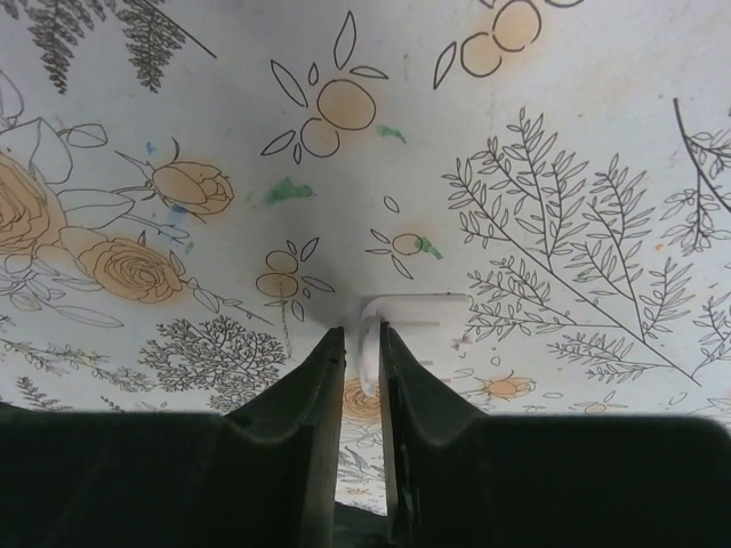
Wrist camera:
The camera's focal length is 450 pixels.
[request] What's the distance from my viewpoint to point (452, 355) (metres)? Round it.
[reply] 0.17 m.
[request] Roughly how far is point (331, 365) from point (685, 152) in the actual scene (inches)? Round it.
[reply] 4 in.
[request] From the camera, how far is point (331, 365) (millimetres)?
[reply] 109 mm.
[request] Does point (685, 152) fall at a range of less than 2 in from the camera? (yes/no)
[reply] No.
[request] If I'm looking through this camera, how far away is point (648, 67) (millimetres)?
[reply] 91 mm.
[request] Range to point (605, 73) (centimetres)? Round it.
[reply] 9 cm.
